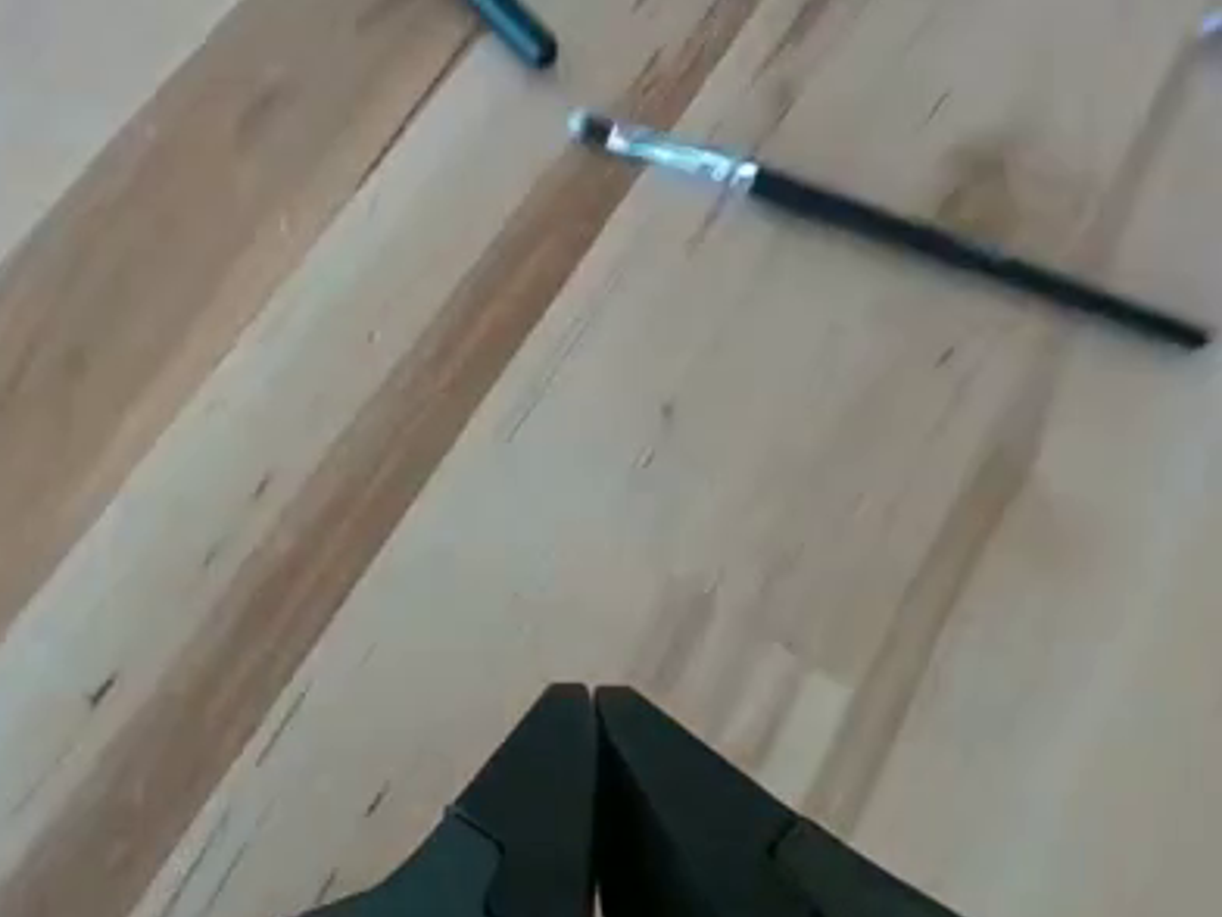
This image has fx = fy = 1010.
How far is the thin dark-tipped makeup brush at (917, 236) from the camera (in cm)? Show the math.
Real size ≈ 14.3 cm
Opposite edges: (571, 118), (1208, 336)
Apparent size = sqrt((1208 - 571)^2 + (336 - 118)^2) = 673 px
Distance = focal length * real size / apparent size = 1010 * 14.3 / 673 = 21.5 cm
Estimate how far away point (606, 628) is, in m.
0.182
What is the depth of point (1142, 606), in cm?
19.8
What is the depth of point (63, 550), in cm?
17.2
